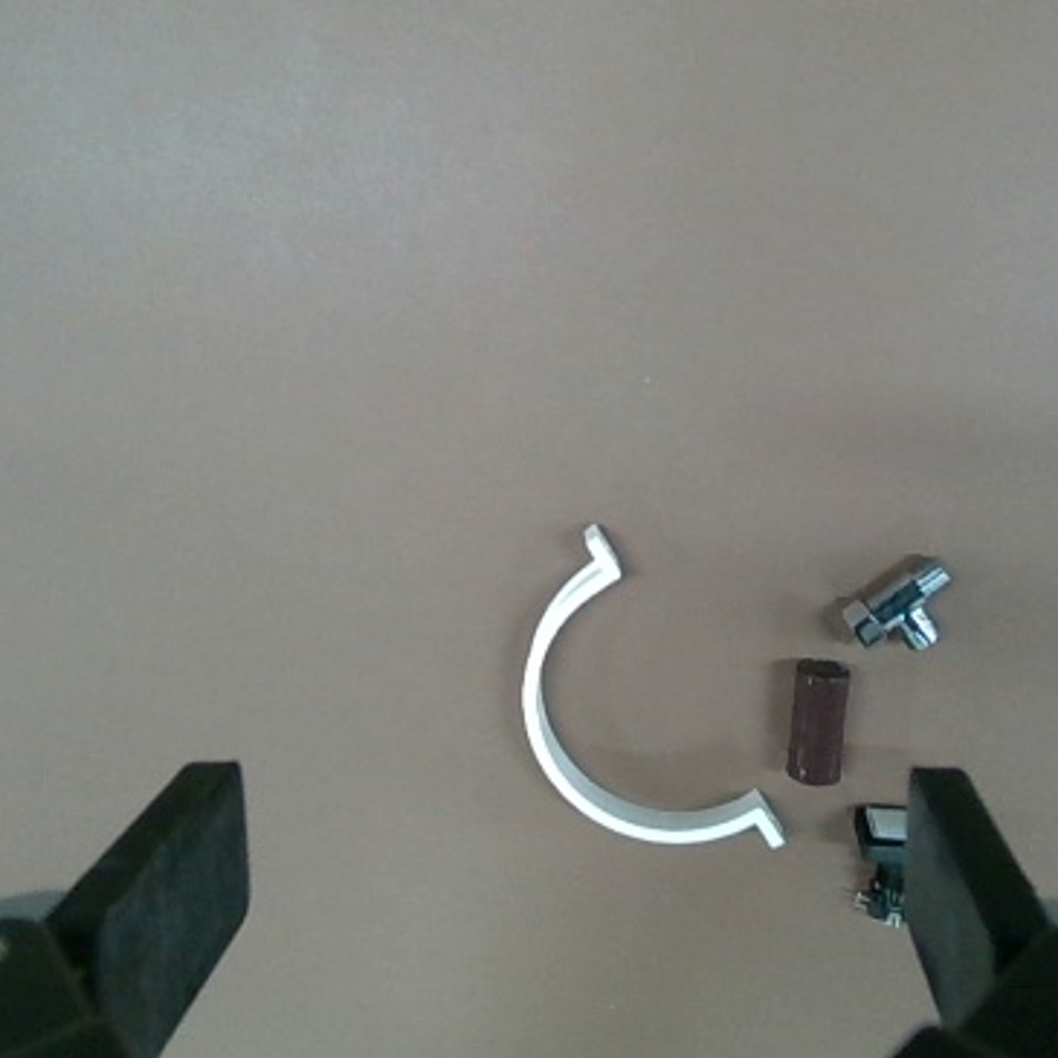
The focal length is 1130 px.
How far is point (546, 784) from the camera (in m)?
0.621
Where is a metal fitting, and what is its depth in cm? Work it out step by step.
Pixel: (891, 610)
Endpoints: (860, 639), (950, 581)
Apparent size = √((950 − 860)² + (639 − 581)²) = 107 px
Actual size ≈ 6.0 cm
Distance from the camera = focal length × actual size / apparent size = 1130 × 6.0 / 107 = 63.4 cm
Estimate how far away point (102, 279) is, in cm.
58.8
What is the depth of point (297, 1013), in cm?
63.6
